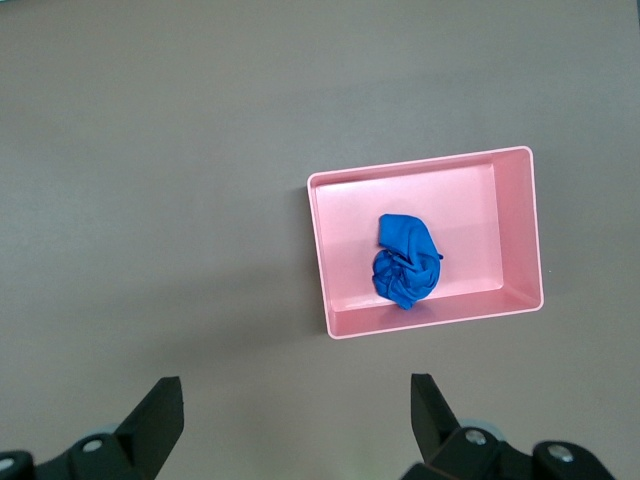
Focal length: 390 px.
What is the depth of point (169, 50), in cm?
60.6
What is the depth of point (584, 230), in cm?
65.1
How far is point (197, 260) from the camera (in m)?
0.643
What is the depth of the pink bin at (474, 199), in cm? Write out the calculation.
Actual span ≈ 33.6 cm
Edges: (318, 257), (536, 228)
Span in pixels = √((536 − 318)² + (257 − 228)²) = 220 px
Depth = focal length × actual span / span in pixels = 390 × 33.6 / 220 = 59.6 cm
